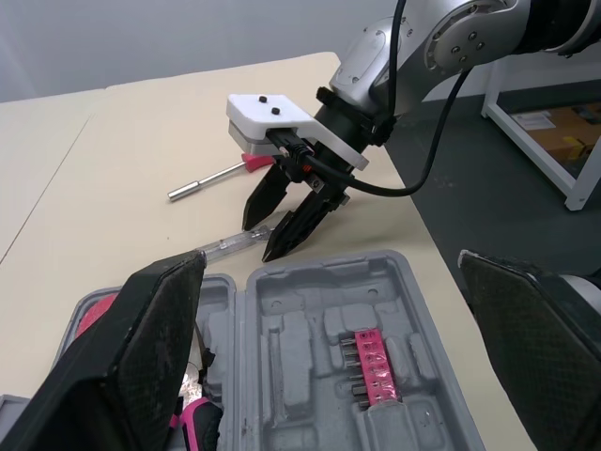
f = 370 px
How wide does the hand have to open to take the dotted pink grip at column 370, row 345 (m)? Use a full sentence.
The true width of the dotted pink grip at column 370, row 345 is 0.016 m.

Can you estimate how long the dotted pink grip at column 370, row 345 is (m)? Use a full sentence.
In real life, the dotted pink grip at column 370, row 345 is about 0.042 m long.

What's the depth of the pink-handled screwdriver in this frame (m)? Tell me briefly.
The depth at the pink-handled screwdriver is 0.390 m.

